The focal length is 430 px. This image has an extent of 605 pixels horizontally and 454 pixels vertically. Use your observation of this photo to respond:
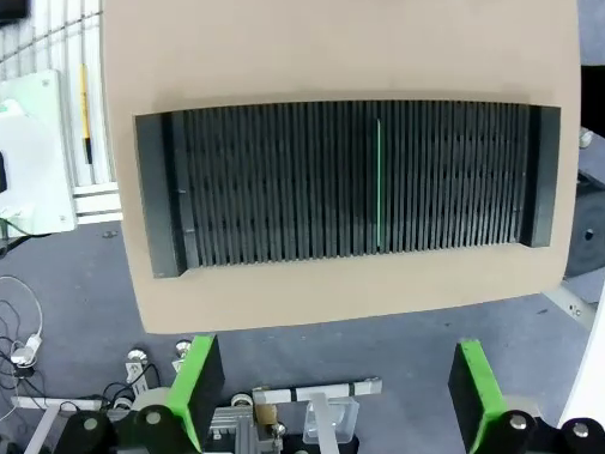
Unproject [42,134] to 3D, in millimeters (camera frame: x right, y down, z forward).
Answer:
(-389, -136, 547)

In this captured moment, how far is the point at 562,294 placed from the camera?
2.645ft

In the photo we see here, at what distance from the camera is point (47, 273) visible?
4.693 feet

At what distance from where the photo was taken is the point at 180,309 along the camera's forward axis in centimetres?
52.2

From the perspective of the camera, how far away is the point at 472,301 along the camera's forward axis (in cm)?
55.4

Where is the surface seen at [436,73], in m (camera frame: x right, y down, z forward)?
(0.155, -0.180, 0.462)

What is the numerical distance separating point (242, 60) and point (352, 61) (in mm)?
122

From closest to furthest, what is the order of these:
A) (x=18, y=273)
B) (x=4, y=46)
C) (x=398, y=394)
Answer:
1. (x=4, y=46)
2. (x=18, y=273)
3. (x=398, y=394)

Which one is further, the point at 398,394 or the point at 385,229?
the point at 398,394

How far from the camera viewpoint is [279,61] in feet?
1.468

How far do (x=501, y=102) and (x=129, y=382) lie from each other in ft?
5.086

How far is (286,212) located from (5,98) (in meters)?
0.482

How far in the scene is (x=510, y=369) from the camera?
1724mm

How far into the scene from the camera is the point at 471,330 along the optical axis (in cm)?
163.5

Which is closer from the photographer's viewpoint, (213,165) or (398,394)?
(213,165)

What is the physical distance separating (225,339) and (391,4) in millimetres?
1382

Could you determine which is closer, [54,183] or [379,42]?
[379,42]

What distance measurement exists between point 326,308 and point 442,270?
0.159m

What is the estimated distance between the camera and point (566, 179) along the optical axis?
0.512 m

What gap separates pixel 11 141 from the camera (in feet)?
1.573

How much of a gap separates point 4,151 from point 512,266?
70.1 centimetres

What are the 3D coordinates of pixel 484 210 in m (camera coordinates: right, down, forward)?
(0.223, -0.021, 0.493)

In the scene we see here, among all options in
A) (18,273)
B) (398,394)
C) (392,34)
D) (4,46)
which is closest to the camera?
(392,34)
